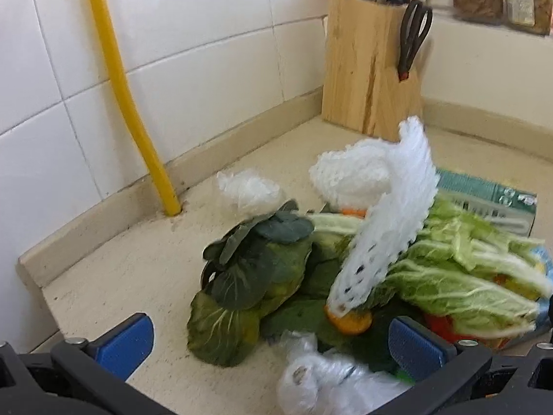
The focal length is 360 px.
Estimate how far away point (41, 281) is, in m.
0.346
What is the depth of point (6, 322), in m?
0.333
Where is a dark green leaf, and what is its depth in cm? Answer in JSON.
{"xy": [242, 285], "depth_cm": 24.4}
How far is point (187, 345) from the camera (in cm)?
26.5
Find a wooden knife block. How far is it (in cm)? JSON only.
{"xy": [366, 97], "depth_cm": 47.3}
